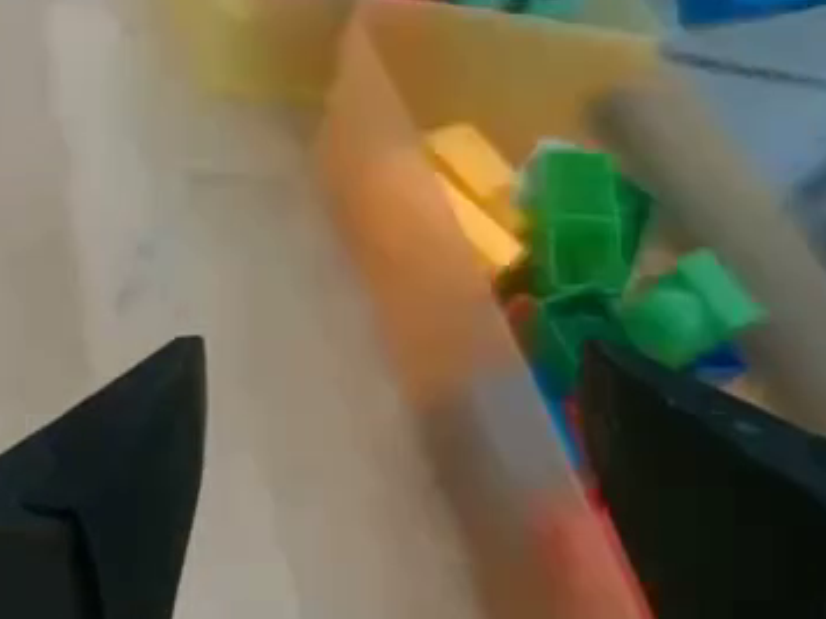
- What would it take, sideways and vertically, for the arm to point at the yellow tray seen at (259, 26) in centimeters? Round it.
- Correction is 4 cm to the left and 3 cm up.
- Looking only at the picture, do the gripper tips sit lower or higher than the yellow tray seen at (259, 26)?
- The gripper tips are lower in the picture.
